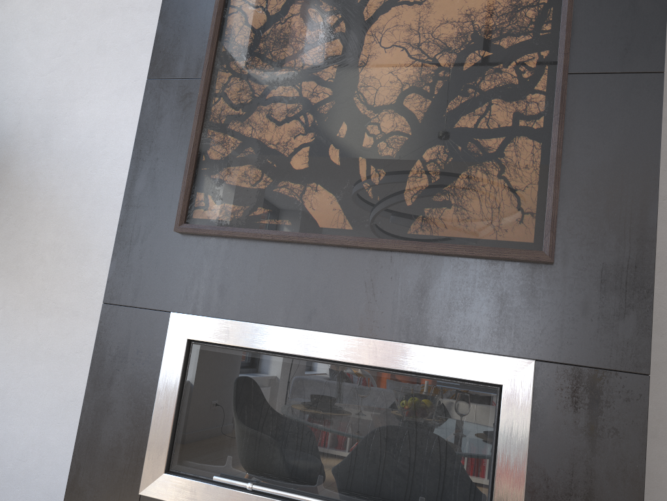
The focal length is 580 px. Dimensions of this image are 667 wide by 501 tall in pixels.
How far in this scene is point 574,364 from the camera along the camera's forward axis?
1353 millimetres

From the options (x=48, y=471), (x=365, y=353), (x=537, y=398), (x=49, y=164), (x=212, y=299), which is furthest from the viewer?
(x=49, y=164)

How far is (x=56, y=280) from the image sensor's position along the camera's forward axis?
7.31 feet

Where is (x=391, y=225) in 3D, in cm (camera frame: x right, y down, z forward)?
(15, -7, 153)

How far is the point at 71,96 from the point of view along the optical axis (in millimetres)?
2382

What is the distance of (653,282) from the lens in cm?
134

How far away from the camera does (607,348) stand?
1.34 m

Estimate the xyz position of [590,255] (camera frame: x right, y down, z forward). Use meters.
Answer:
(0.62, 0.01, 1.39)

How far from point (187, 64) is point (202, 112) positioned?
0.20 metres

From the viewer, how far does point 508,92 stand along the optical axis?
59.3 inches

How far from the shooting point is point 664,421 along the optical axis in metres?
1.56

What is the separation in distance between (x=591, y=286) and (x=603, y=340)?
128mm

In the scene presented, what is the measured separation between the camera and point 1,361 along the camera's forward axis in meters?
2.23

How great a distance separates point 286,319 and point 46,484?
1.21 meters

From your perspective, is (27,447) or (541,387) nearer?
(541,387)

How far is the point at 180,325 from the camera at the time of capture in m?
1.67

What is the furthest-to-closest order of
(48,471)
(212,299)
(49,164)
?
(49,164)
(48,471)
(212,299)

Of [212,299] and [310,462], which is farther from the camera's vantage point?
[212,299]

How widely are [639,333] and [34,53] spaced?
2.53 m

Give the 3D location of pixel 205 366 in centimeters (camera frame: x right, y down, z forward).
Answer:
(-36, 33, 164)

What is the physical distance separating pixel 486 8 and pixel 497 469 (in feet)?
3.90

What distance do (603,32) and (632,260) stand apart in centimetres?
59

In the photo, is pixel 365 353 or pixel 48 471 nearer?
pixel 365 353
